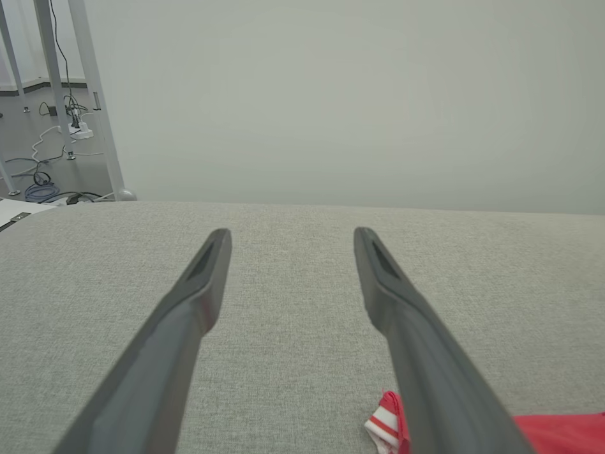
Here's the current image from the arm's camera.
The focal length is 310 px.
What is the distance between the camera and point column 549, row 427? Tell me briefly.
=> Point column 549, row 427 sits about 20.8 centimeters away.
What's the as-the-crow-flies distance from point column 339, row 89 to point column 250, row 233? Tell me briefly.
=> Just about 36.0 centimeters.
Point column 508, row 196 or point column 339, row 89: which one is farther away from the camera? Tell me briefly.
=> I think point column 508, row 196.
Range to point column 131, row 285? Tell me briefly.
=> Roughly 28.9 centimeters from the viewpoint.
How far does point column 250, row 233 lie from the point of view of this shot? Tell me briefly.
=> Estimated at 37.7 centimeters.
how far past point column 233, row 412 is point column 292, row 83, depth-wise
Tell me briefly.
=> Point column 292, row 83 is farther by 36.1 centimeters.
